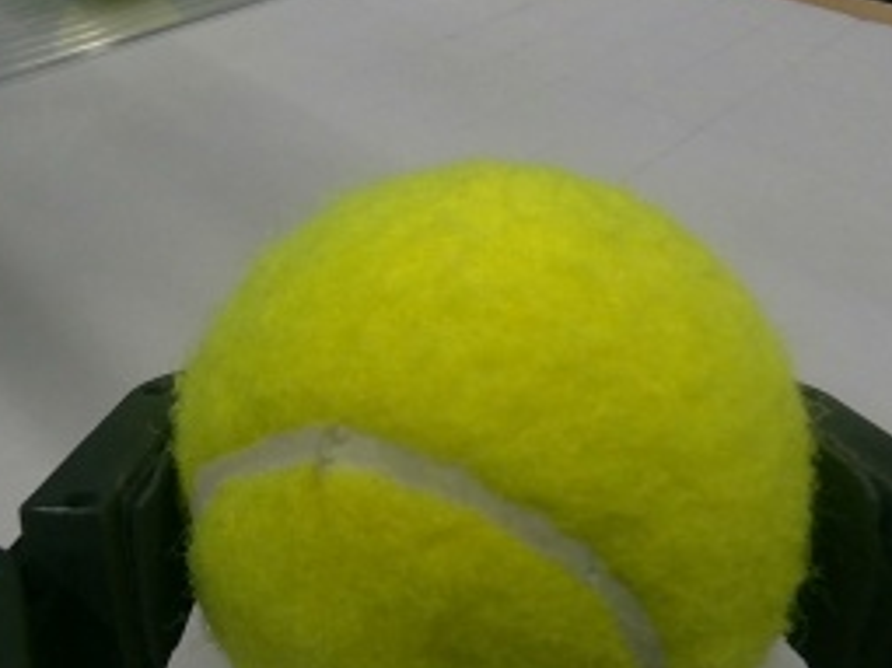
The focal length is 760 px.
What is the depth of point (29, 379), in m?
0.179
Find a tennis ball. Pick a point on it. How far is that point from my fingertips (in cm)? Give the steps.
Where the fingertips would meet: at (467, 456), depth ≈ 11.2 cm
Tennis ball: at (494, 442), depth ≈ 4.9 cm
Ahead = object depth - fingertip depth = 4.9 - 11.2 = -6.3 cm
Right of the fingertips ≈ -0.3 cm
Down from the fingertips ≈ -0.6 cm
Total distance = √(ahead² + right² + down²) = √((-6.3)² + (-0.3)² + (-0.6)²) = 6.3 cm
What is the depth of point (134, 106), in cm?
27.6
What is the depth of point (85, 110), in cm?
27.4
